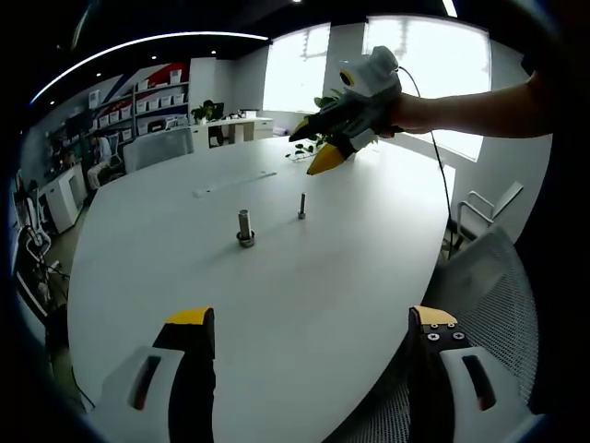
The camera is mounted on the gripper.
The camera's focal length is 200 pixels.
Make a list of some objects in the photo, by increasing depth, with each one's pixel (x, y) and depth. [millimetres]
- white desk: [311, 284], 290 mm
- white desk: [241, 130], 3252 mm
- white storage box: [178, 99], 3293 mm

